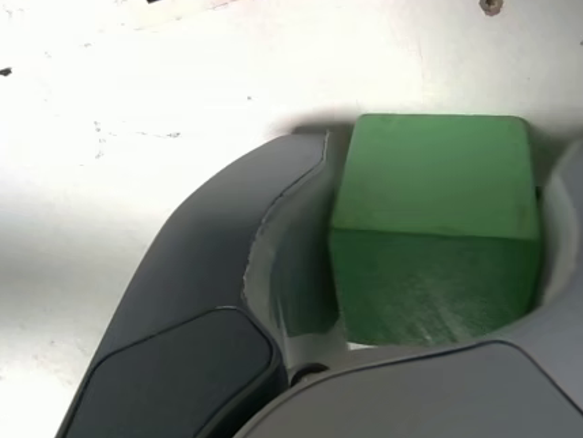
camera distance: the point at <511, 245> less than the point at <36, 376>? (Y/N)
Y
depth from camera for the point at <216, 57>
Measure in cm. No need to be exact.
13
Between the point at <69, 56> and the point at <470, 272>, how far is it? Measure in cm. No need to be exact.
11
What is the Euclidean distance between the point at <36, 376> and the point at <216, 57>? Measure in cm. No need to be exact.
24
